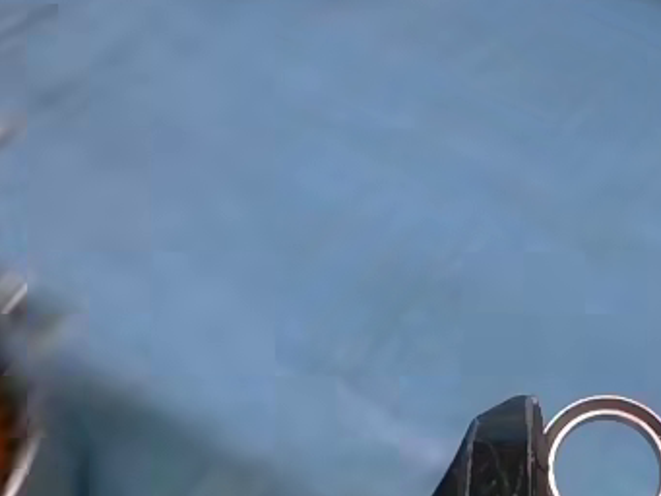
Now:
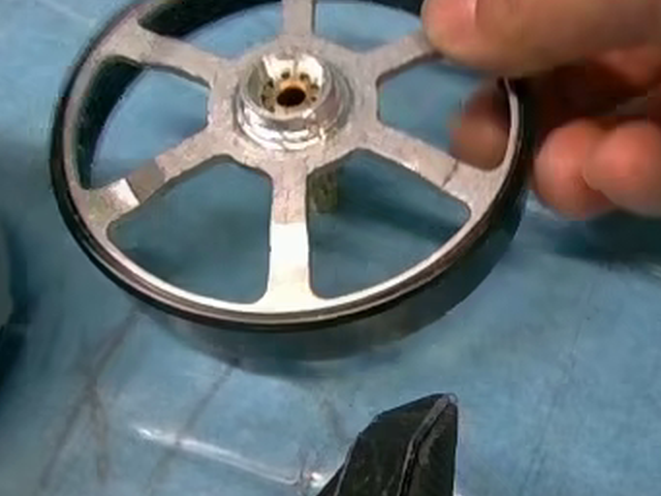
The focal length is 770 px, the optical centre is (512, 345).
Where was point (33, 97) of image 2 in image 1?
[105, 377]
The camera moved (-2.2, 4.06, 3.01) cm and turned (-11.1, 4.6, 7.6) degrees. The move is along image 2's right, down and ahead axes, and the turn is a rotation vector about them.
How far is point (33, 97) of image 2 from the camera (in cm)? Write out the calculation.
In image 1: (105, 377)
Lens distortion: too large to triangulate
Estimated depth: about 17.0 cm
